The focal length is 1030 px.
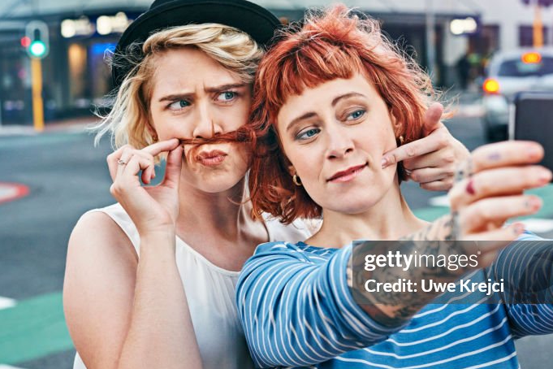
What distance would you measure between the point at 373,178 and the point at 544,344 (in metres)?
4.34

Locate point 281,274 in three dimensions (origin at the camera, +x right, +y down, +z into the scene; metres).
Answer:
(0.01, 0.15, 1.66)

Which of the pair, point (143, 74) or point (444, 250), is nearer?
point (444, 250)

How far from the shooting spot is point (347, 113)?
1.64m

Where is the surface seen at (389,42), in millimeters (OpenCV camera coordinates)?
(205, -257, 1862)

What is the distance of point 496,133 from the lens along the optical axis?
16108 mm

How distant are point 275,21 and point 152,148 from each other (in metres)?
0.39

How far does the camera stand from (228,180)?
77.5 inches

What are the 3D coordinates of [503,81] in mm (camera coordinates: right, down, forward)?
(3892, -1759, 17559)

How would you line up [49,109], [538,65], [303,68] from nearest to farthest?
1. [303,68]
2. [538,65]
3. [49,109]

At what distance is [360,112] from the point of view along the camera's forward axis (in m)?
1.65

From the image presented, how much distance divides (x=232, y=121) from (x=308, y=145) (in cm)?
31

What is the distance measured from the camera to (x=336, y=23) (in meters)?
1.78

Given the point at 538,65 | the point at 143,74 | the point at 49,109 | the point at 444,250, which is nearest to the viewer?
the point at 444,250

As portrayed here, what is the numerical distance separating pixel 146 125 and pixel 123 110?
0.07 metres

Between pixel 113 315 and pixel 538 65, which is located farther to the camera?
pixel 538 65

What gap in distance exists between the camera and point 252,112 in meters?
1.87

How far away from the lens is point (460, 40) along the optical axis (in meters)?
43.7

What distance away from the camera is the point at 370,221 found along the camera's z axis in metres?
1.80

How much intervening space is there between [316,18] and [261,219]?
484mm

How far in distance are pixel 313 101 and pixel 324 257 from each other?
0.99 feet

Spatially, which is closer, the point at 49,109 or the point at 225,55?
the point at 225,55

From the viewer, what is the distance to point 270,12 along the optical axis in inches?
79.5
